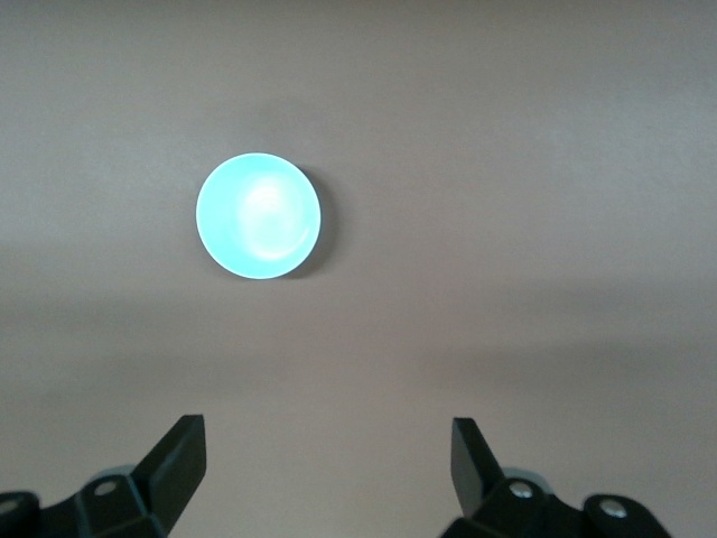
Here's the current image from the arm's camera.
I'd like the distance from the camera to the table at (329, 434). Use millimeters. Roughly is fine. Tell me briefly.
484 mm from the camera.
If you measured straight from the table at (329, 434) to pixel (658, 469) with a ruler, what would you get, in millimeters? Roughly is fine. Answer in a sentence.
It comes to 359 mm.
Depth to pixel (21, 84), please. Use millimeters. Roughly is fine. Answer in a sentence.
It's about 455 mm away.
Give the 3D distance separating pixel (495, 243) and pixel (222, 46). Use millimeters. Roughly is fine. Tell me briefly.
About 345 mm.
What's the distance from my viewpoint to pixel (658, 469), in millimeters? Roughly is fine. Tell me briefly.
Estimated at 466 mm.
Distance, pixel (331, 194) to pixel (54, 175), in millimeters? Roughly is fine. Answer in a sentence.
It's about 303 mm.
